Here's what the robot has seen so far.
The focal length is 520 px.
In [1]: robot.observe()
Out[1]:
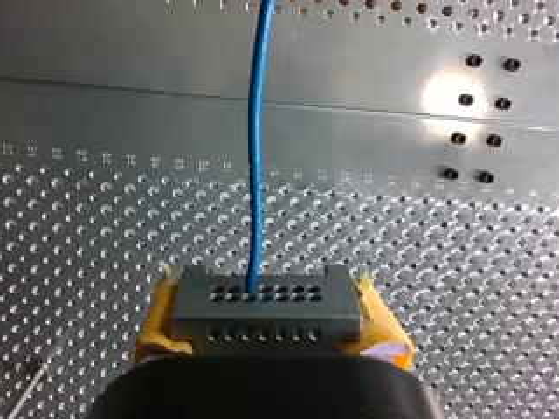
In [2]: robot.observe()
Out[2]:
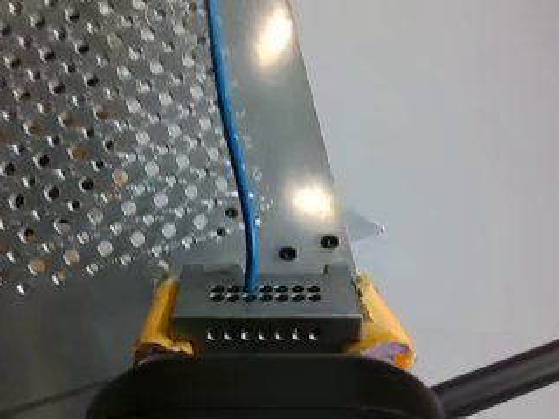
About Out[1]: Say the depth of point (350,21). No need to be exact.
The camera is separated from point (350,21) by 16 inches.

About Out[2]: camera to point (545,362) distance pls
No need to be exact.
The range from the camera to point (545,362) is 17 inches.

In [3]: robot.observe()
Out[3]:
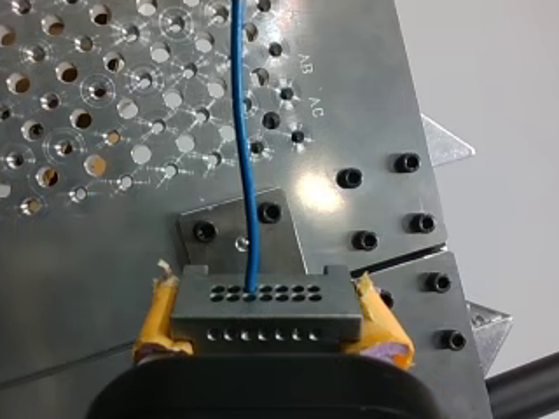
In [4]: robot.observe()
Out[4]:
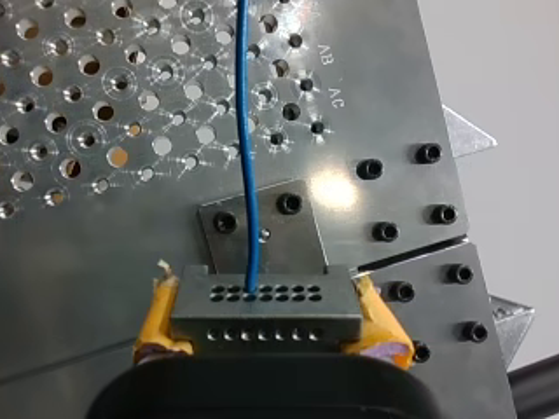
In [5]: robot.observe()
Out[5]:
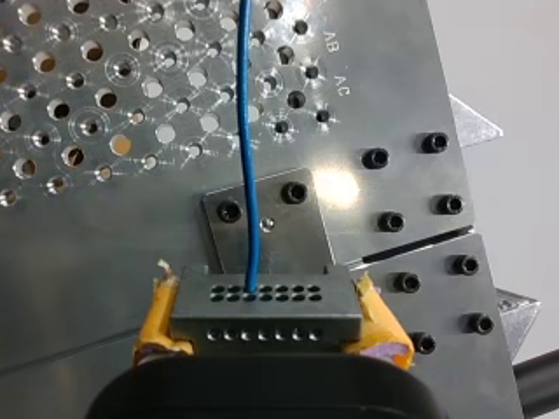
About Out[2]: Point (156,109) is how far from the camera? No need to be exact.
From the lens, point (156,109) is about 13 inches away.

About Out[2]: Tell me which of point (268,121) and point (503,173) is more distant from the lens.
Ranking point (268,121) and point (503,173) by depth, the farther comes out as point (503,173).

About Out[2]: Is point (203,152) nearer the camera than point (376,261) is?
Yep.

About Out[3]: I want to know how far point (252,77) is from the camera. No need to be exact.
Point (252,77) is at a depth of 9 inches.

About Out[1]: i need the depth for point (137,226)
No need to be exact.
The distance from the camera to point (137,226) is 18 inches.

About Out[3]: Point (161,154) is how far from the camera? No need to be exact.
Point (161,154) lies at roughly 9 inches from the camera.

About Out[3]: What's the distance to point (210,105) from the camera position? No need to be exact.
From the look of it, point (210,105) is 9 inches from the camera.

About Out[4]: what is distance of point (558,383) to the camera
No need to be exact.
Relative to the camera, point (558,383) sits at a depth of 12 inches.

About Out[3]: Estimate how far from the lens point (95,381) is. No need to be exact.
The range from the camera to point (95,381) is 9 inches.

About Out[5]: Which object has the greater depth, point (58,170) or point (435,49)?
Looking at point (58,170) and point (435,49), the one further back is point (435,49).

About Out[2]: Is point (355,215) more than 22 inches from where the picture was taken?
Nope.

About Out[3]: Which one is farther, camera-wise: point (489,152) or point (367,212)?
Of point (489,152) and point (367,212), the one farther from the camera is point (489,152).

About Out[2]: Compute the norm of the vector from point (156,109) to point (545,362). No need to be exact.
Measured in 3D, the distance from point (156,109) to point (545,362) is 14 inches.

